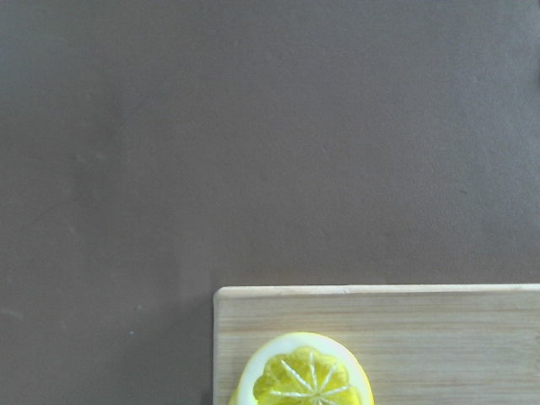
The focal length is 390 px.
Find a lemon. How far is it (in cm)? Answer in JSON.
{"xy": [302, 367], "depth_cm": 17.1}
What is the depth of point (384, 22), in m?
0.22
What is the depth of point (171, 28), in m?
0.23
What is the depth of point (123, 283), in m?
0.21
